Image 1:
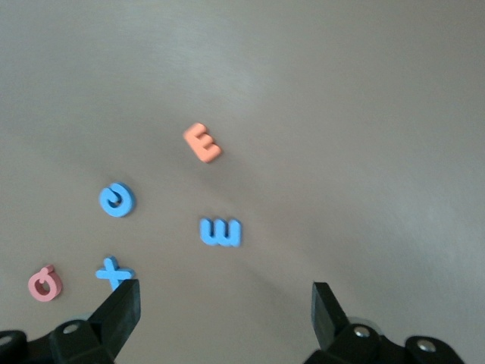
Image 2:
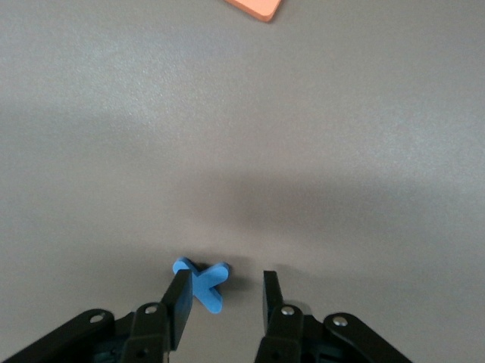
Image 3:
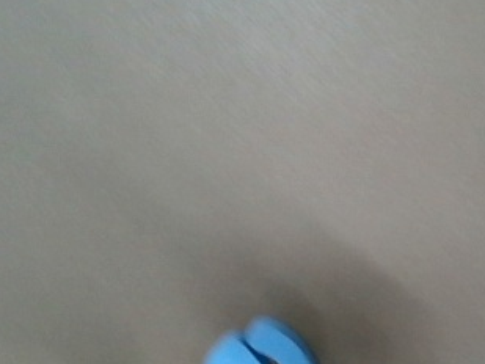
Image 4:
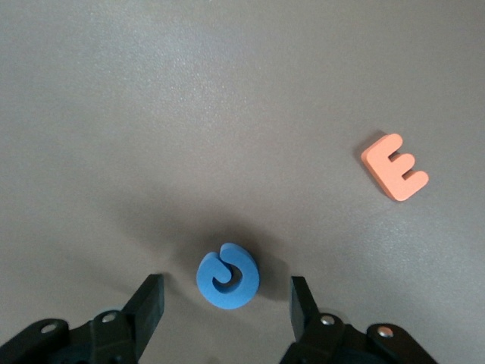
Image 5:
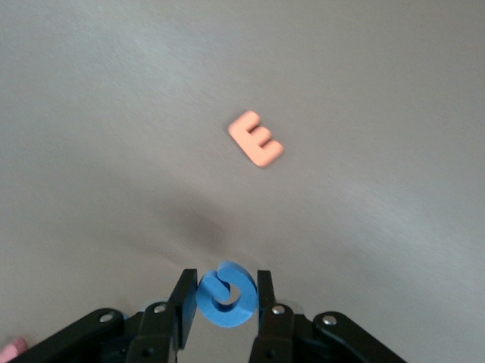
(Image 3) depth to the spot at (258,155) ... 0.179 m
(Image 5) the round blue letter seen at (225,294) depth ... 0.155 m
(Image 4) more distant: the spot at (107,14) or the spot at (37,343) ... The spot at (107,14)
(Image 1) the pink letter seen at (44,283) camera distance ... 0.311 m
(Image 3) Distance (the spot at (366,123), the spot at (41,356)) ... 0.123 m
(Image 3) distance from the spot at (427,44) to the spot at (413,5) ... 0.011 m
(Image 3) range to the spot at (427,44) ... 0.167 m
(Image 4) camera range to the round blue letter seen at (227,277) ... 0.151 m
